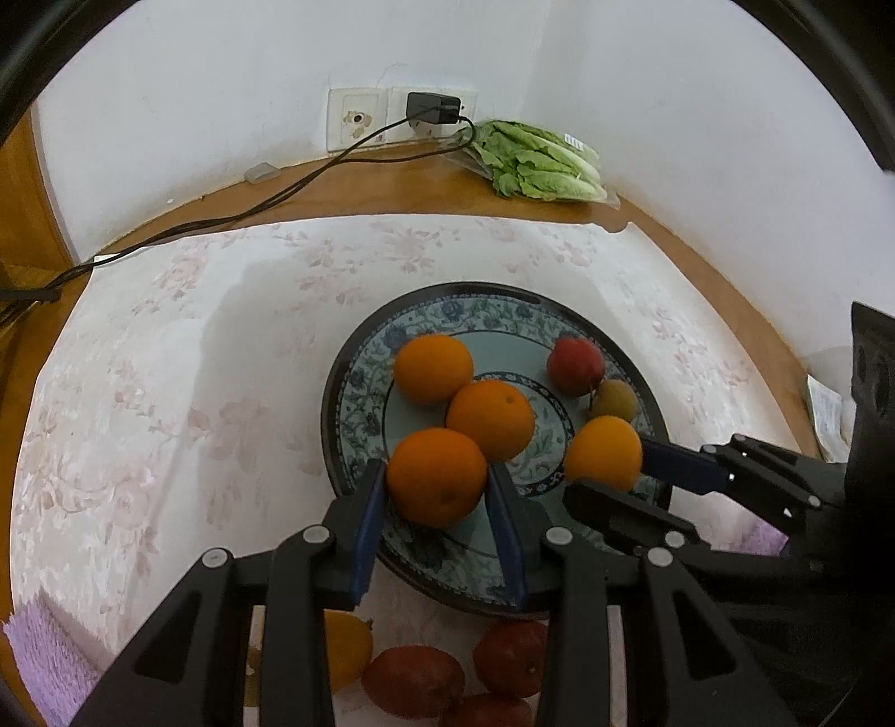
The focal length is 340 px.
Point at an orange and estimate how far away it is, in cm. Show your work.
Location: (492, 412)
Opposite edges: (460, 389), (527, 445)
Span in pixels = sqrt((527 - 460)^2 + (445 - 389)^2) = 87 px
Physical span ≈ 3.5 cm
Distance = focal length * physical span / span in pixels = 340 * 3.5 / 87 = 13.7 cm
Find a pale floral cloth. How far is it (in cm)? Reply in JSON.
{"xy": [172, 435], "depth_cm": 12.8}
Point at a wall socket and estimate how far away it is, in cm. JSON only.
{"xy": [356, 112], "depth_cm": 32.5}
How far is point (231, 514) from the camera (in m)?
0.116
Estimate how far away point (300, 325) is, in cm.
18.0
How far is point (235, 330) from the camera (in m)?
0.171
